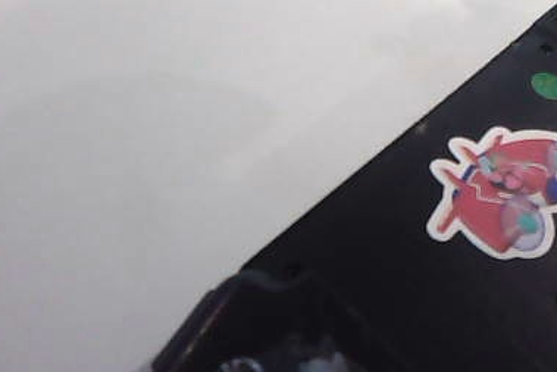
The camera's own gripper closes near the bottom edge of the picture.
- The red-and-white cartoon sticker near (x=509, y=190), left or right of the fingertips, and how much?
- Right: 4.3 centimetres
- I want to know how far the red-and-white cartoon sticker near (x=509, y=190) is from the camera.
- Around 16.6 centimetres
